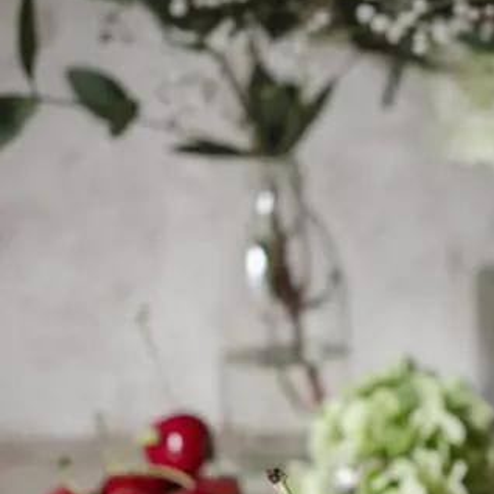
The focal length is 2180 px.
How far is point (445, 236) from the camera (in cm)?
110.0
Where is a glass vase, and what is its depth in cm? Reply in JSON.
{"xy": [285, 325], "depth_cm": 95.5}
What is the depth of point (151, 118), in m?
1.08
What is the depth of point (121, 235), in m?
1.09
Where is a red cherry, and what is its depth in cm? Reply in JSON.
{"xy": [137, 485], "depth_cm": 85.9}
